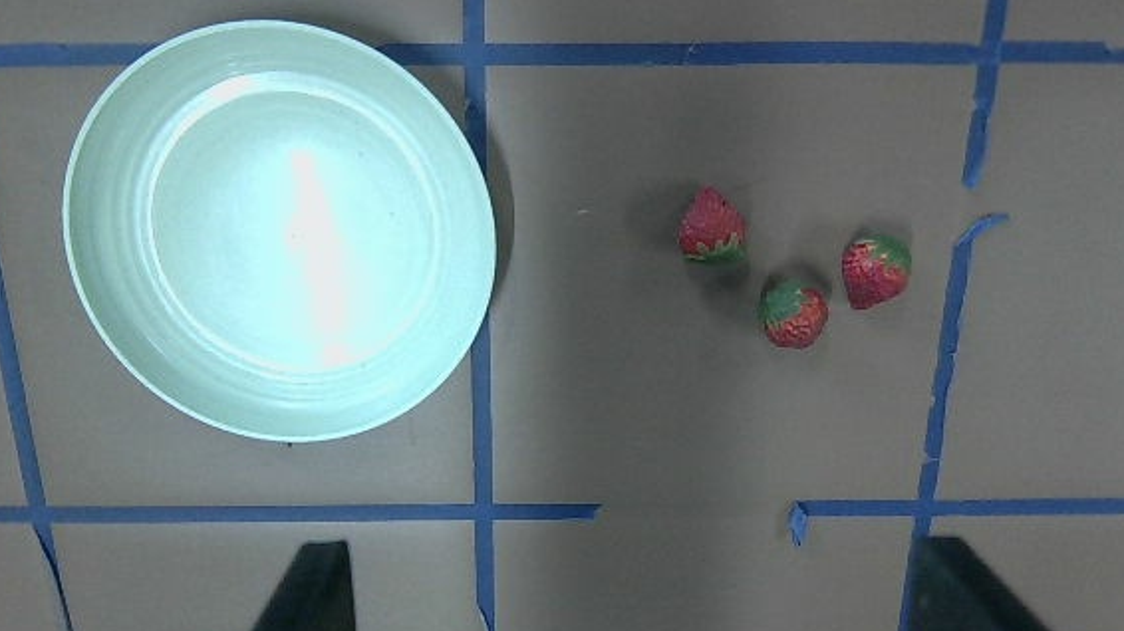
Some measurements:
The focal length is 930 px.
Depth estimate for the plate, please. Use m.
0.443 metres

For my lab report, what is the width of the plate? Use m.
0.197 metres

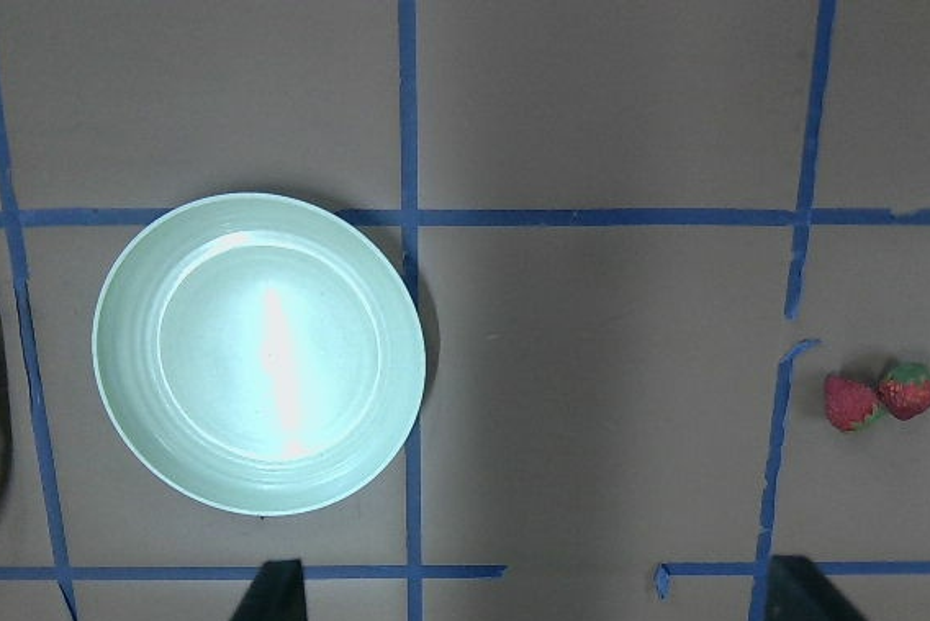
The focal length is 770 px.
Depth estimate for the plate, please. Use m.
0.476 metres

